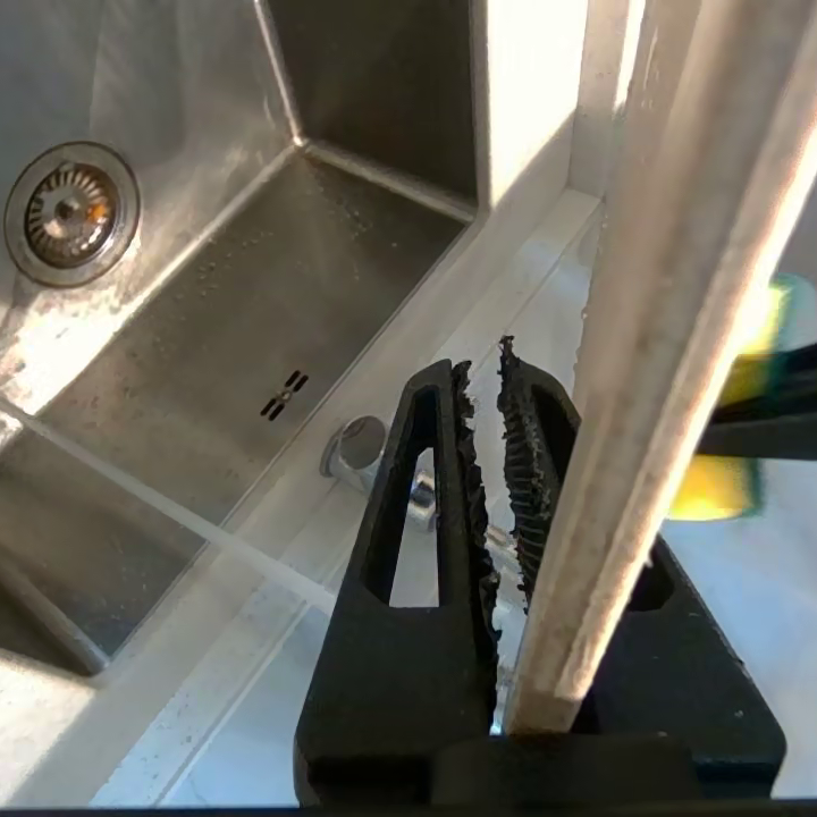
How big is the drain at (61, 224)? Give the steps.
Actual size ≈ 11.5 cm
Edge pixels: (20, 266), (123, 163)
Apparent size = sqrt((123 - 20)^2 + (266 - 163)^2) = 146 px
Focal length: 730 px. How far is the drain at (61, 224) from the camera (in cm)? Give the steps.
Distance from the camera = focal length * actual size / apparent size = 730 * 11.5 / 146 = 57.5 cm
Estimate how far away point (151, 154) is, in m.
0.599
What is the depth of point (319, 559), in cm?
60.6
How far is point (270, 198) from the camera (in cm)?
70.7
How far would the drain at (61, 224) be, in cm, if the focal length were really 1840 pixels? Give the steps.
Distance from the camera = focal length * actual size / apparent size = 1840 * 11.5 / 146 = 144.9 cm
